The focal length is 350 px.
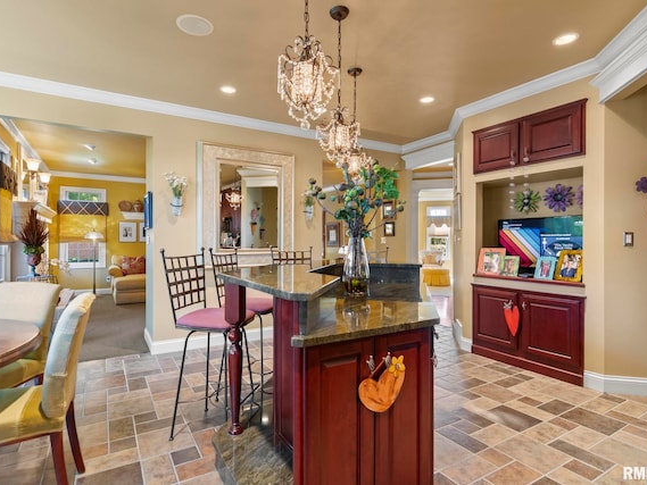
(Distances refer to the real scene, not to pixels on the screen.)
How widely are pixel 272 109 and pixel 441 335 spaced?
3712 mm

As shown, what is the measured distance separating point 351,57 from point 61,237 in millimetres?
8220

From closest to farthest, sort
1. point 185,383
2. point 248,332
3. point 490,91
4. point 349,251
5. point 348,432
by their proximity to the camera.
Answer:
point 348,432
point 349,251
point 185,383
point 490,91
point 248,332

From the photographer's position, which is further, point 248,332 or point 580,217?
point 248,332

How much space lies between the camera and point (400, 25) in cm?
256

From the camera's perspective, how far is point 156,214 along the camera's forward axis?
4024 millimetres

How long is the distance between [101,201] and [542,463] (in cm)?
943

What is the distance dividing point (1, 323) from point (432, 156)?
17.5 feet

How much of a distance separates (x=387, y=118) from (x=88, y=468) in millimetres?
4451

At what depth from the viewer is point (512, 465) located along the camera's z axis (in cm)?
206

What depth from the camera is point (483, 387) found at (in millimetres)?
3147

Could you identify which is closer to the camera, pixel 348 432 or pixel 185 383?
pixel 348 432

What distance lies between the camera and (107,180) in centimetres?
840

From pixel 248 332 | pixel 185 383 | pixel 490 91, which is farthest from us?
pixel 248 332

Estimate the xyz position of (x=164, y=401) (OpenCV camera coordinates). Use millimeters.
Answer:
(-1299, 1297, 2814)

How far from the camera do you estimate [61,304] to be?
5.81 m

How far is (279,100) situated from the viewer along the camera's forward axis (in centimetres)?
393

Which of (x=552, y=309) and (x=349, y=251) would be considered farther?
(x=552, y=309)

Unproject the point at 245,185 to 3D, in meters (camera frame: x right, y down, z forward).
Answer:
(-1.04, -0.75, 4.61)

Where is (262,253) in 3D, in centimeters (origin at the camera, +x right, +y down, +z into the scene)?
(-83, 15, 471)

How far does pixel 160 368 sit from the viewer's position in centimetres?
356

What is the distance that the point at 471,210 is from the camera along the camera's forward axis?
4.18 m

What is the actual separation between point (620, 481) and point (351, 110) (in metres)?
3.90
